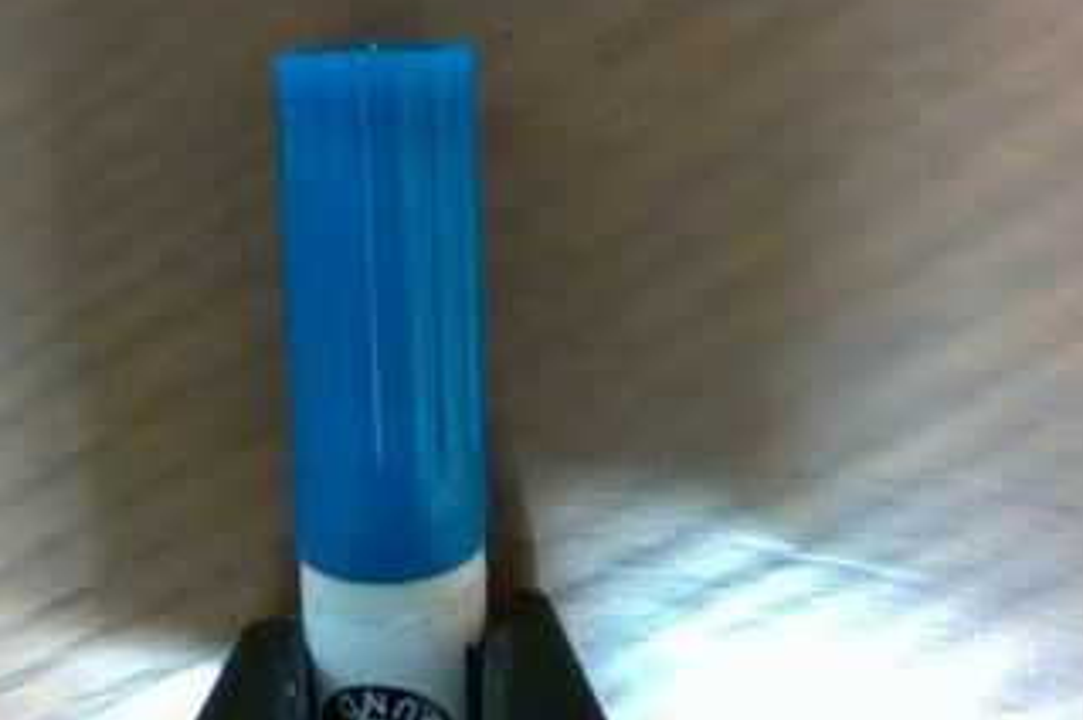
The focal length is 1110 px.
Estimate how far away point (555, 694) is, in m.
0.076
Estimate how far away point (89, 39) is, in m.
0.089
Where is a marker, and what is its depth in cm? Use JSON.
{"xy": [371, 100], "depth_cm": 7.9}
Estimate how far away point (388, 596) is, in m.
0.084
